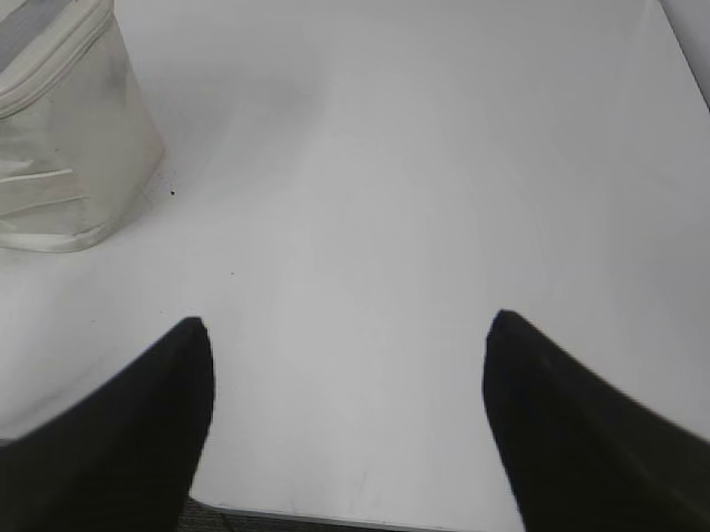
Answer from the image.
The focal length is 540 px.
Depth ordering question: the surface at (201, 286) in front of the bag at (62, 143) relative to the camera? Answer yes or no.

No.

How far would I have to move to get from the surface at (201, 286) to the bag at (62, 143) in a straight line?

I get 128 mm.

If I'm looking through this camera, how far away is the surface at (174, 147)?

Somewhere near 480 mm.

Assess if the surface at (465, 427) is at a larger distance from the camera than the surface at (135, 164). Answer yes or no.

No.

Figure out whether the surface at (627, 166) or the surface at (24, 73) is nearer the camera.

The surface at (24, 73) sits closer.

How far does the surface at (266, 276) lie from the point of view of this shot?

About 400 mm.

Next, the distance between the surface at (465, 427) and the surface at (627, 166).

They're about 280 mm apart.

